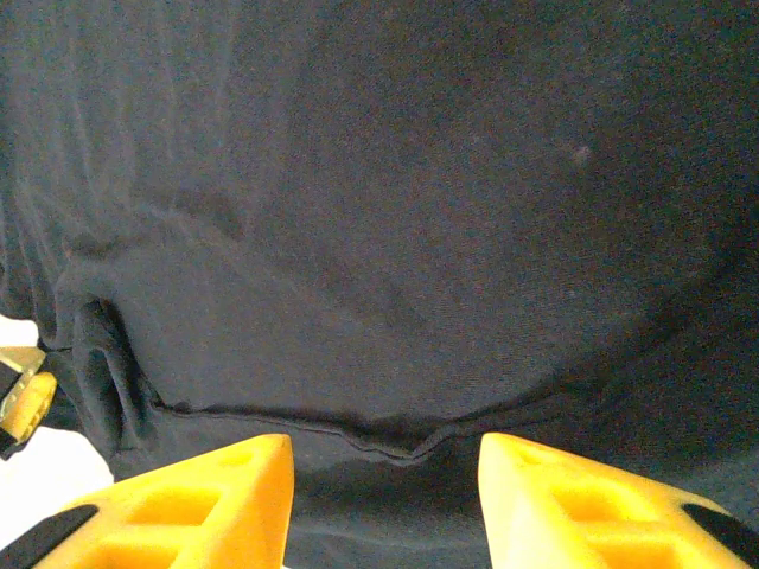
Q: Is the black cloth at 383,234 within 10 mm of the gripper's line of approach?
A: No
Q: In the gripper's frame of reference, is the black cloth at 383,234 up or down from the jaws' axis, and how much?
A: Up 20 mm
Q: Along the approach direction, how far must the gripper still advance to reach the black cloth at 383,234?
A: 73 mm
